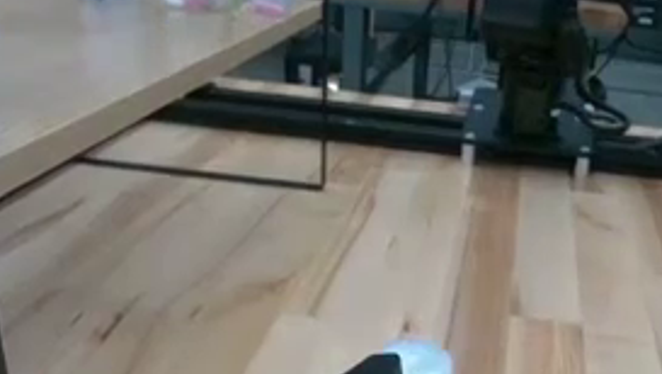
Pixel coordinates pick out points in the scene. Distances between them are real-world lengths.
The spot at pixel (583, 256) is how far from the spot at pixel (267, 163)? 28.7cm
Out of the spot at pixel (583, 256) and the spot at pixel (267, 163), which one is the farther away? the spot at pixel (267, 163)
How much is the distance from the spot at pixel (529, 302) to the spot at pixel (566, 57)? 30.2cm
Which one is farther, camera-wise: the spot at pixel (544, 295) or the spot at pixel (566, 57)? the spot at pixel (566, 57)
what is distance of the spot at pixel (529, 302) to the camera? 47.7cm
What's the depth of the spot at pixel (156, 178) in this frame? 66.1cm
